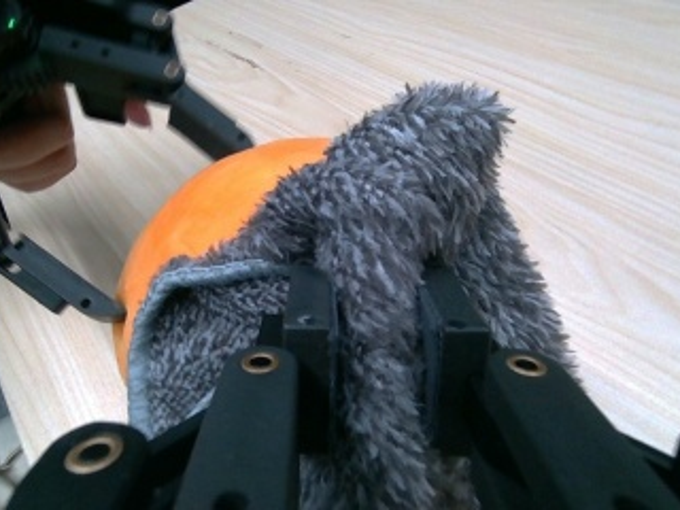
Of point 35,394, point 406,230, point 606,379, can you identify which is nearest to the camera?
point 406,230

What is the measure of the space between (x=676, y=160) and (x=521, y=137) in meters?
0.077

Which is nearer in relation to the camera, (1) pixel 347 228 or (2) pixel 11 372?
(1) pixel 347 228

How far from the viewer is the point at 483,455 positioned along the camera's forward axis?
0.070 meters

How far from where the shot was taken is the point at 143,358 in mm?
100

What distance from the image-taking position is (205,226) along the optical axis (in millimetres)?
127

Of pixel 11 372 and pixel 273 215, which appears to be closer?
pixel 273 215

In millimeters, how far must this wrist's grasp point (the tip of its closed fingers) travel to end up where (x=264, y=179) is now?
42

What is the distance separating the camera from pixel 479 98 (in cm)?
8.9

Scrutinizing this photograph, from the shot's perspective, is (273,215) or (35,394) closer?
(273,215)

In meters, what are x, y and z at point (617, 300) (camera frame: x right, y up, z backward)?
(0.118, -0.020, -0.201)

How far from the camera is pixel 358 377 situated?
0.078 meters

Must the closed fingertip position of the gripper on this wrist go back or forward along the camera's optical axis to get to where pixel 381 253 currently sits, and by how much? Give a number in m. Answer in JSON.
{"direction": "back", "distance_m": 0.030}

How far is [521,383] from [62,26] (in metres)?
0.183

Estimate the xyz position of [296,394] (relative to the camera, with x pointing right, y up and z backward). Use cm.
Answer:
(-0.6, -1.9, -6.2)

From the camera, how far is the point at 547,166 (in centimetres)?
25.7

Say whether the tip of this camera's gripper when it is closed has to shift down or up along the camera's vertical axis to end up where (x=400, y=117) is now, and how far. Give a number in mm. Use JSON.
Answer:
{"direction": "up", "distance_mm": 35}

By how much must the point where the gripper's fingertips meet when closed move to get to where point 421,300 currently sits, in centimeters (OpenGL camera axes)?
(1.0, 0.1, 3.1)

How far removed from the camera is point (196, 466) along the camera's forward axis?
0.163 ft

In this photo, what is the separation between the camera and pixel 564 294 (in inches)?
8.13

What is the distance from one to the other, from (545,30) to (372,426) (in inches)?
14.47

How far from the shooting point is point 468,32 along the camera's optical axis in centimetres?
36.2

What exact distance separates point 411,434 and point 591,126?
0.262m

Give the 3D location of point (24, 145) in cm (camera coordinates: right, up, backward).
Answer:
(-12.5, 4.3, -17.6)

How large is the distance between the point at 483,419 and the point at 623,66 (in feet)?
1.058

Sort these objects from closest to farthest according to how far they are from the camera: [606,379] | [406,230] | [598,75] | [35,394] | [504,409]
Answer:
[504,409] < [406,230] < [606,379] < [35,394] < [598,75]

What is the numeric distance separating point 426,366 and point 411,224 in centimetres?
2.5
